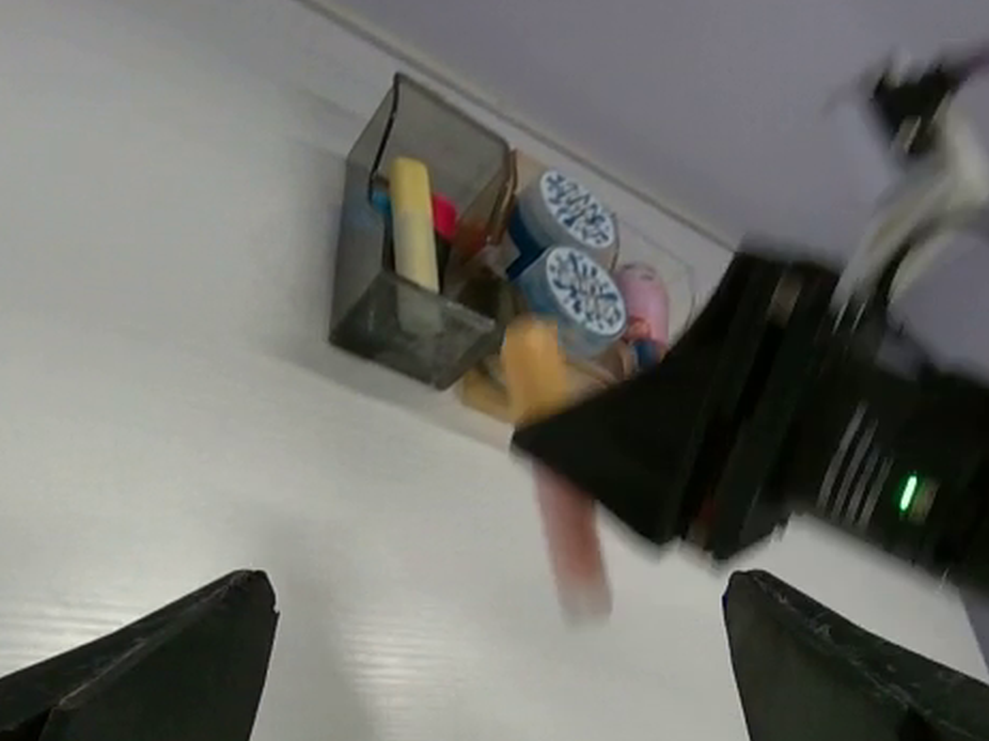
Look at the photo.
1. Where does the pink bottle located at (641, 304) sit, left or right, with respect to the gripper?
right
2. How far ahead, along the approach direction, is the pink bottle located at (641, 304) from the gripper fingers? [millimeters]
375
